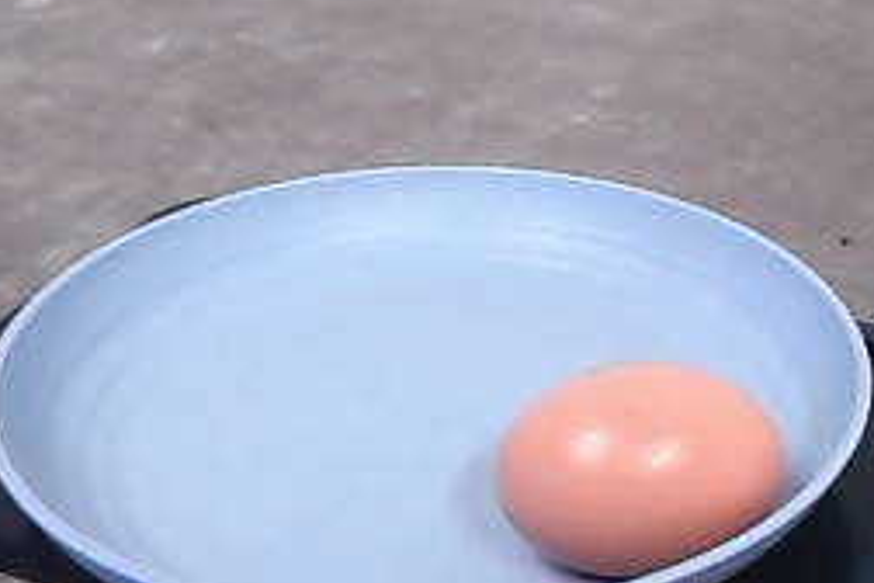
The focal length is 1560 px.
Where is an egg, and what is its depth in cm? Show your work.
Position in the image: (636, 463)
Edge pixels: (503, 509), (770, 420)
Apparent span = √((770 − 503)² + (509 − 420)²) = 281 px
Physical span ≈ 5.7 cm
Distance from the camera = focal length × physical span ÷ apparent span = 1560 × 5.7 ÷ 281 = 31.6 cm
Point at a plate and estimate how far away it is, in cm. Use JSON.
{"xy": [251, 407], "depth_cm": 37.7}
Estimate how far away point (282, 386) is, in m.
0.386
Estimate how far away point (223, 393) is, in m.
0.382
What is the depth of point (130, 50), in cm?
60.6
